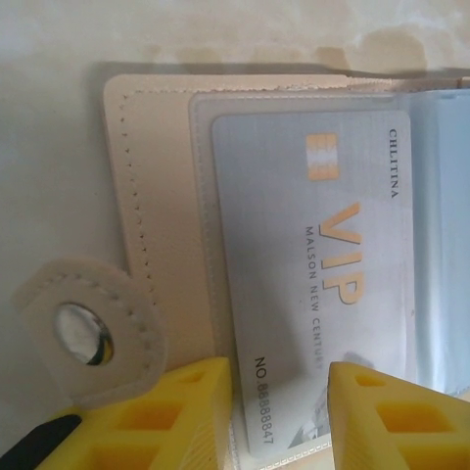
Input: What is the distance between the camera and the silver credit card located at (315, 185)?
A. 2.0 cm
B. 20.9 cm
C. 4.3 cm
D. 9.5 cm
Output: D.
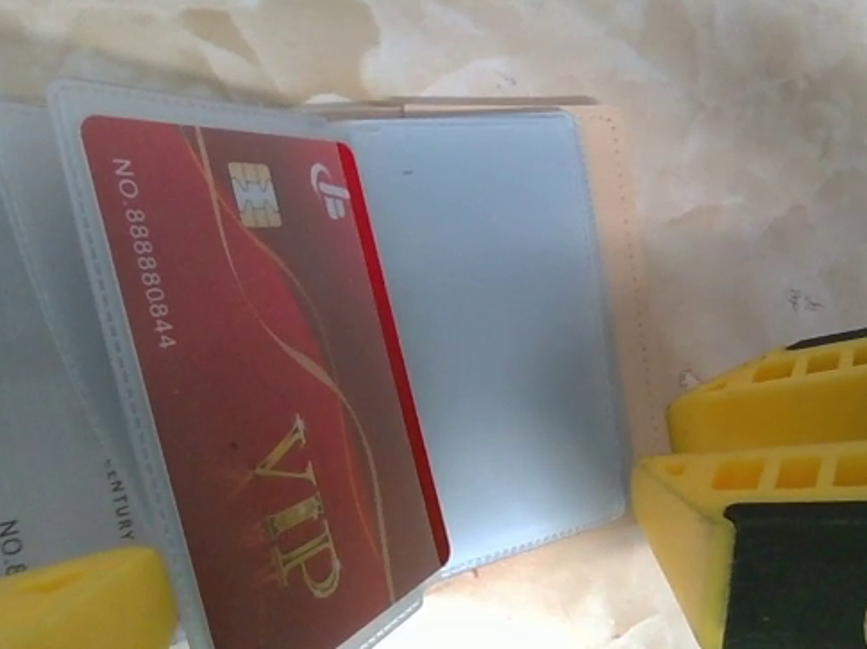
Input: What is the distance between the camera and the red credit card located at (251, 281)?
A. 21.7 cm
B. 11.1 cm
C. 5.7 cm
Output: B.
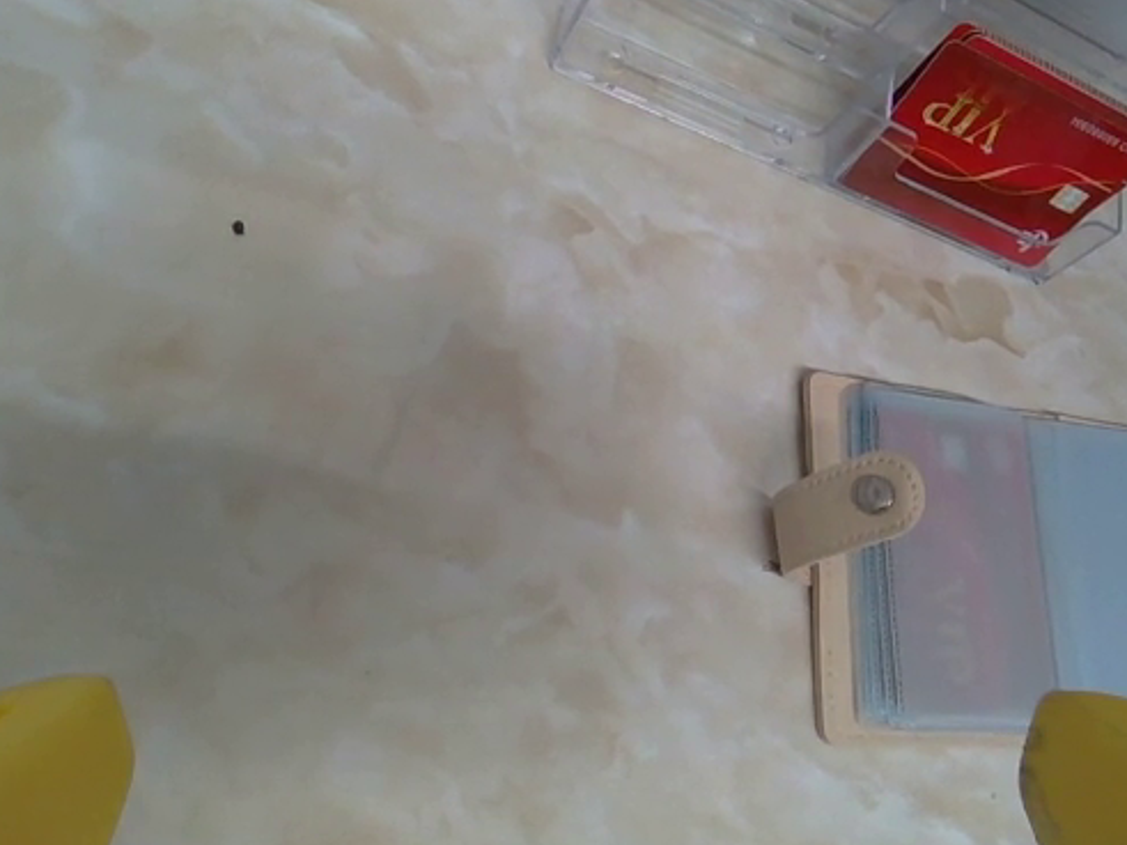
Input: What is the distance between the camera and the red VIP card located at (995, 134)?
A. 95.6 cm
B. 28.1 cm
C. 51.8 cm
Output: B.
